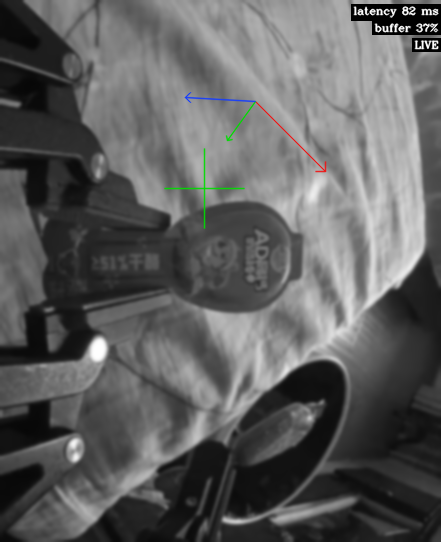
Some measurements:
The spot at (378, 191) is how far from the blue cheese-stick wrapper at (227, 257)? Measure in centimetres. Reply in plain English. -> My estimate is 22.3 centimetres.
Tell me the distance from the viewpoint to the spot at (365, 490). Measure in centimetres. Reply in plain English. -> Depth: 95.1 centimetres.
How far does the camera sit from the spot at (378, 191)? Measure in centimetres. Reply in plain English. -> 27.9 centimetres from the camera.
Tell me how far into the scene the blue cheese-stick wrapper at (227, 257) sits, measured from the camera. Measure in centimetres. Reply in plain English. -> 12.1 centimetres from the camera.
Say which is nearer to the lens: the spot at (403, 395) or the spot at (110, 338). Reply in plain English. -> The spot at (110, 338).
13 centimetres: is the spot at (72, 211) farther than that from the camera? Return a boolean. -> False
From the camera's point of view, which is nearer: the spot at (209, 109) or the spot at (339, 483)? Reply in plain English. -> The spot at (209, 109) is nearer.
